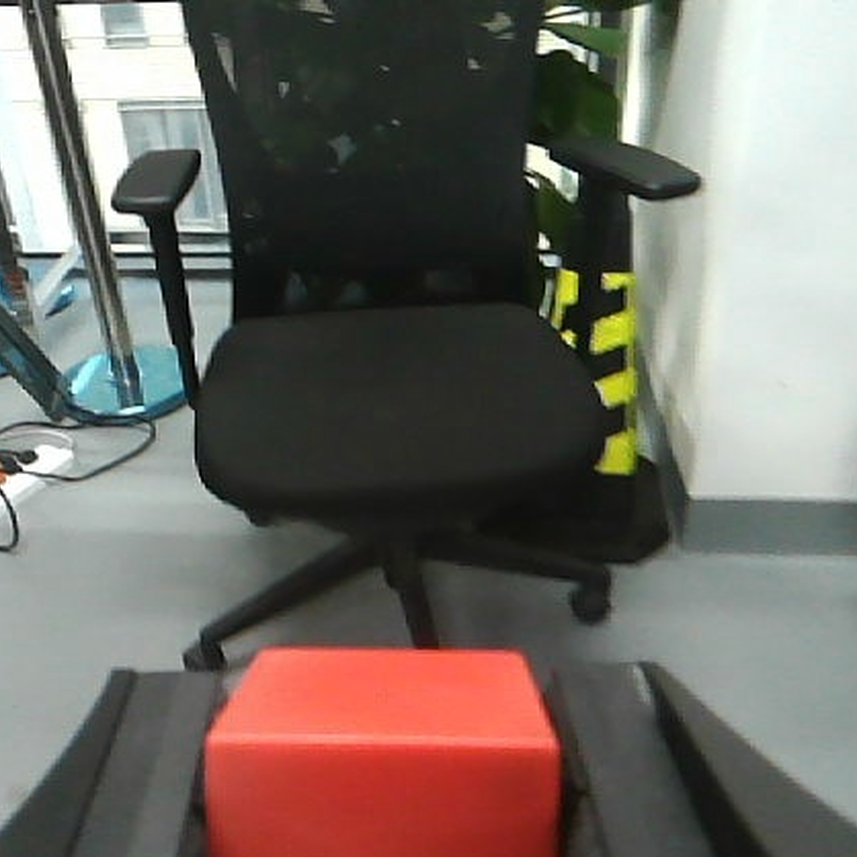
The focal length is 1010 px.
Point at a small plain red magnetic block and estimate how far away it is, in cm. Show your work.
Location: (384, 780)
Opposite edges: (208, 817), (556, 817)
Span in the image = 556 − 208 = 348 px
True span ≈ 3.1 cm
Distance from the camera = focal length × true span ÷ span in the image = 1010 × 3.1 ÷ 348 = 9.0 cm
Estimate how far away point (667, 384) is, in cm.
180.4
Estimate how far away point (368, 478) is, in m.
1.109
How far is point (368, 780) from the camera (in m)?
0.089
